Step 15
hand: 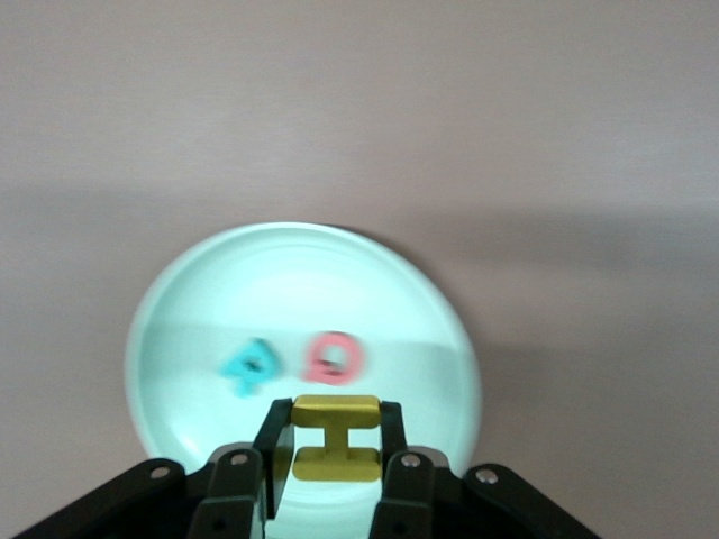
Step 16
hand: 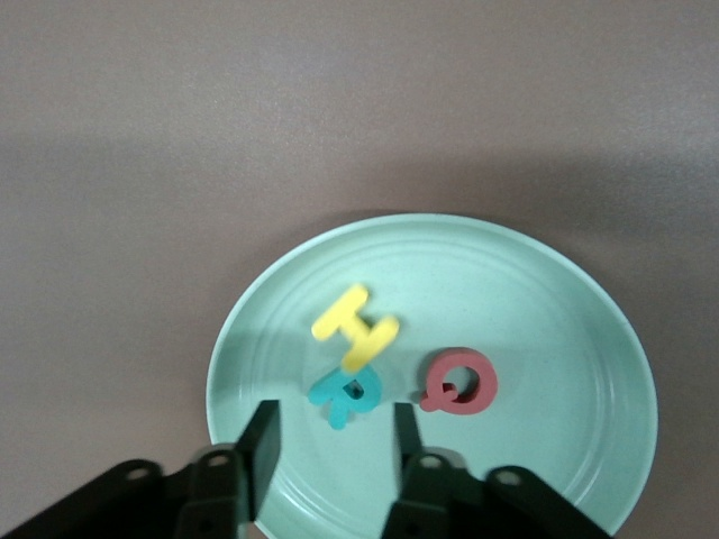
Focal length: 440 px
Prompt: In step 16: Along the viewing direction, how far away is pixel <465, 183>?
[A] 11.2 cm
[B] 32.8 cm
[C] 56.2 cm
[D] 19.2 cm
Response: [D] 19.2 cm

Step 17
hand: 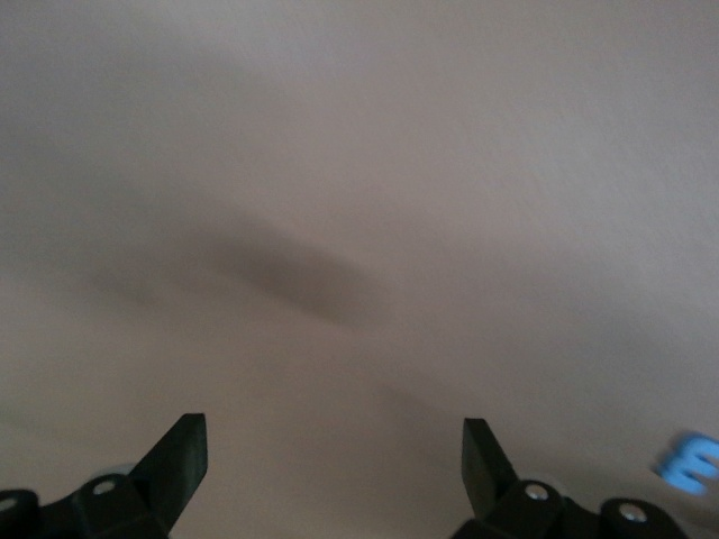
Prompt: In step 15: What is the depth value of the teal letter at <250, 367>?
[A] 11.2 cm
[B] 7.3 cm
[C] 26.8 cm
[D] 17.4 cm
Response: [C] 26.8 cm

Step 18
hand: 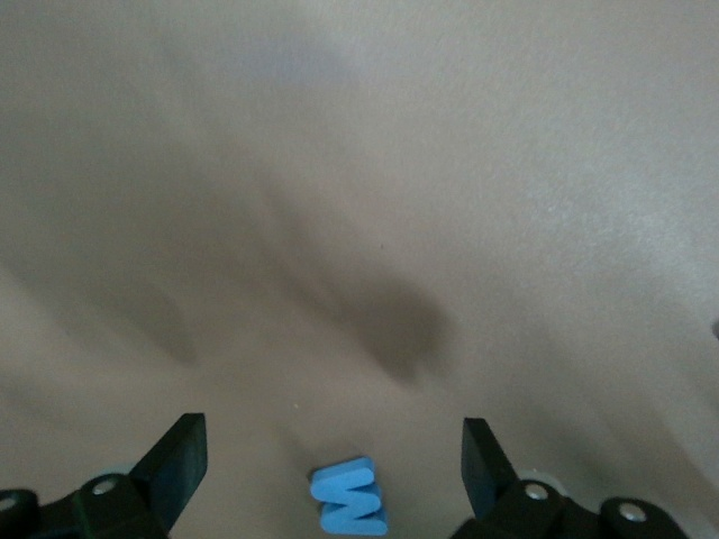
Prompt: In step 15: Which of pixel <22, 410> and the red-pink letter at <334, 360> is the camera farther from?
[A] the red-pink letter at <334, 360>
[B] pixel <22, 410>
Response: [B] pixel <22, 410>

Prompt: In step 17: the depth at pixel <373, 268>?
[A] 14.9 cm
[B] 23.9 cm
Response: [B] 23.9 cm

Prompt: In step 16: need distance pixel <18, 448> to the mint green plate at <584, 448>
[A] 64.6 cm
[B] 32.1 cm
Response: [B] 32.1 cm

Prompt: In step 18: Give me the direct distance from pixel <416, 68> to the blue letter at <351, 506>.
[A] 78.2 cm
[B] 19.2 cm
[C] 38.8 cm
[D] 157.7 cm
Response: [B] 19.2 cm

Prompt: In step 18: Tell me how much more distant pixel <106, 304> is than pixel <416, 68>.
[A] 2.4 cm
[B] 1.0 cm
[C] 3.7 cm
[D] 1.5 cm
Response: [C] 3.7 cm

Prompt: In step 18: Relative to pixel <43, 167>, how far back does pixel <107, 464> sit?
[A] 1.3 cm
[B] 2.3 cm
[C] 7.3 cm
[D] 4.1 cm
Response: [D] 4.1 cm

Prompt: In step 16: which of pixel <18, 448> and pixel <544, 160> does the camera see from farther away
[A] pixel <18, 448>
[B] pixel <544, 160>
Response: [A] pixel <18, 448>

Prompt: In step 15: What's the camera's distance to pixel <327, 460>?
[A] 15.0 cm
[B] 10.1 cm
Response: [A] 15.0 cm

